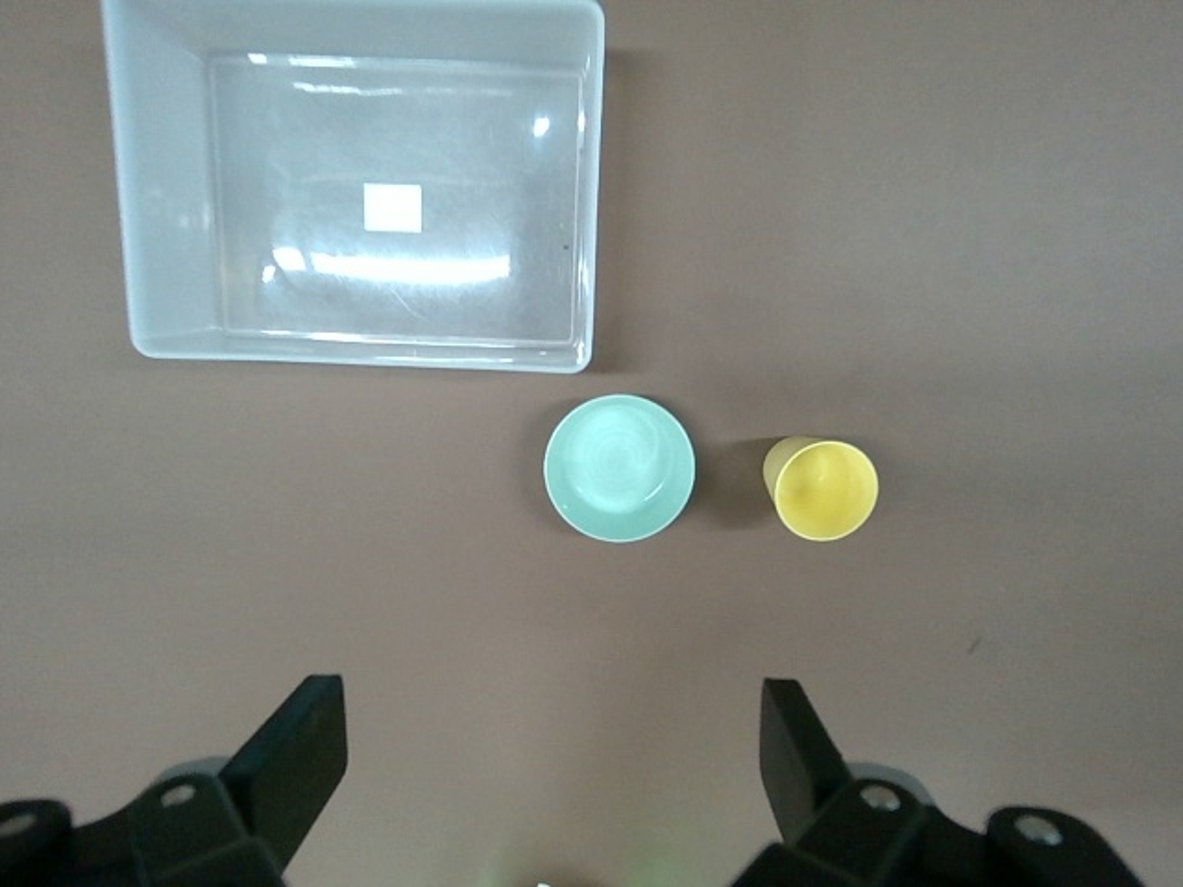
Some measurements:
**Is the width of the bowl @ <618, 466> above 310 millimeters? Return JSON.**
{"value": false}

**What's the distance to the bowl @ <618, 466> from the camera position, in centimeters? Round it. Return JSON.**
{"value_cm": 61}

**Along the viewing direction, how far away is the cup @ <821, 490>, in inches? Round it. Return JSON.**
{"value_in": 23}

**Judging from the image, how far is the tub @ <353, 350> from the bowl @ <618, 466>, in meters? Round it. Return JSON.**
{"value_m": 0.24}

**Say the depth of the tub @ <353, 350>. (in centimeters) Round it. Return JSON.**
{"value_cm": 58}

